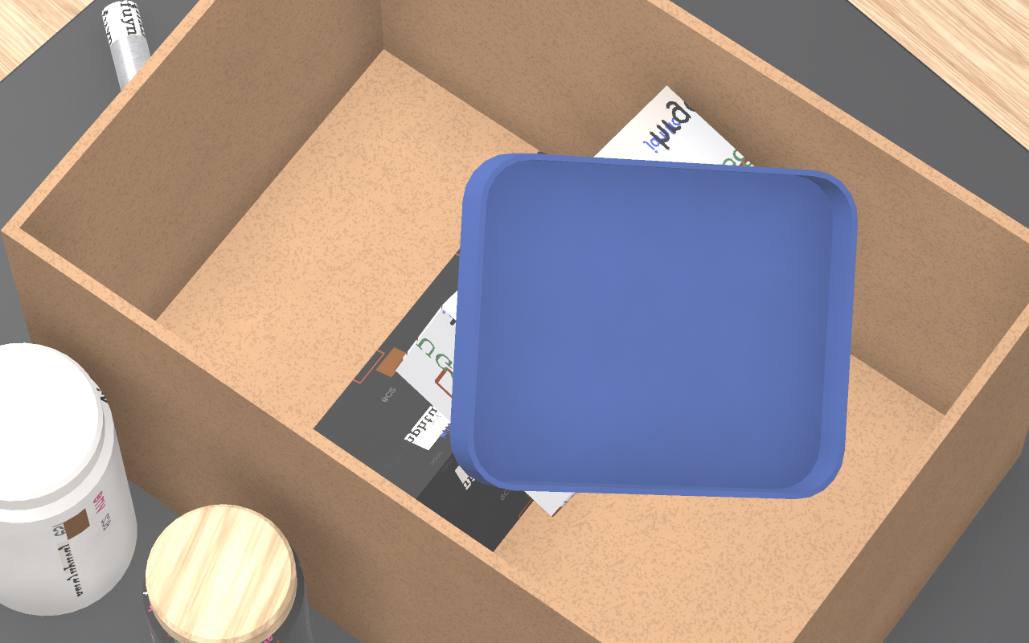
Need depth of the tray near (x=653, y=327) from the camera. [metres] Format: JSON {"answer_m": 1.76}
At what distance from the camera does the jar near (x=225, y=581) appear? [metres] Format: JSON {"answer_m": 1.79}
Could you tell me how far apart the spot at pixel (x=615, y=79) and the jar near (x=225, y=581) really are? [metres] Format: JSON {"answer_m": 0.30}
How far apart, point to point, are the tray near (x=653, y=327) and the spot at pixel (x=684, y=96)? [metres] Format: JSON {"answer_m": 0.15}
